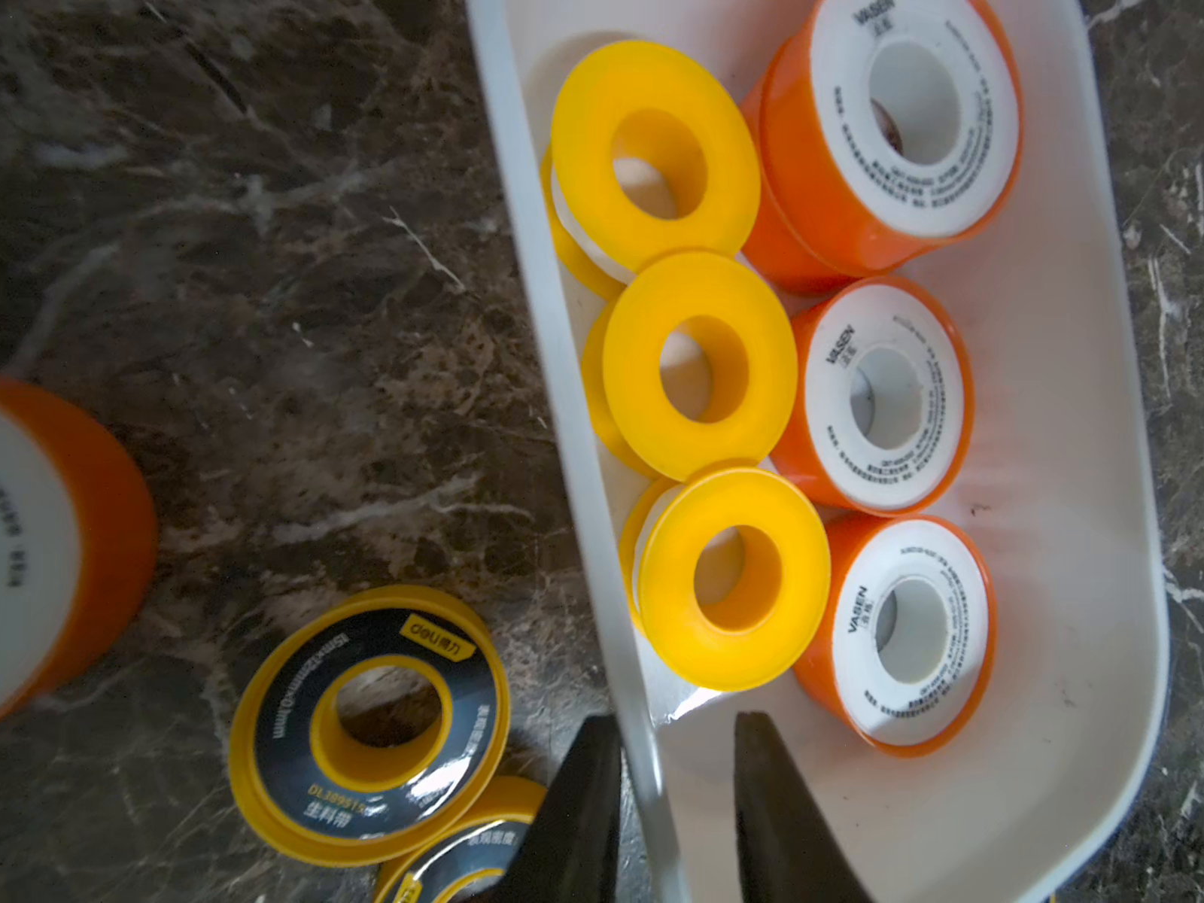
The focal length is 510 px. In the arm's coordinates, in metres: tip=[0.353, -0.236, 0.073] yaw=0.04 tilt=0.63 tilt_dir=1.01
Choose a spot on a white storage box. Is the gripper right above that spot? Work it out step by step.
White storage box: pixel (984, 819)
Going straight down, the gripper lands at: (596, 637)
Error right in the picture ≈ 0.101 m
Error up in the picture ≈ -0.047 m
Picture right, in the arm's axes = (cos(yaw), sin(yaw)) = (cos(0.04), sin(0.04)) = (0.999, 0.040)
Picture up, in the arm's axes = (-sin(yaw), cos(yaw)) = (-0.040, 0.999)
Move = error right × picture right + error up × picture up = 0.101 × (0.999, 0.040) + (-0.047) × (-0.040, 0.999) = (0.103, -0.043) m
Target = tip + move = (0.353, -0.236) + (0.103, -0.043) = (0.456, -0.279) m
Distance to move = √(0.103² + (-0.043)²) = 0.112 m
Lined up (within 0.02 m)? 0.112 ≥ 0.02, so no
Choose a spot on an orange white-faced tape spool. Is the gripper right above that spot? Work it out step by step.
Orange white-faced tape spool: pixel (894, 666)
Going straight down, the gripper lands at: (596, 637)
Error right in the picture ≈ 0.094 m
Error up in the picture ≈ -0.014 m
Picture right, in the arm's axes = (cos(yaw), sin(yaw)) = (cos(0.04), sin(0.04)) = (0.999, 0.040)
Picture up, in the arm's axes = (-sin(yaw), cos(yaw)) = (-0.040, 0.999)
Move = error right × picture right + error up × picture up = 0.094 × (0.999, 0.040) + (-0.014) × (-0.040, 0.999) = (0.094, -0.010) m
Target = tip + move = (0.353, -0.236) + (0.094, -0.010) = (0.447, -0.246) m
Distance to move = √(0.094² + (-0.010)²) = 0.095 m
Lined up (within 0.02 m)? 0.095 ≥ 0.02, so no
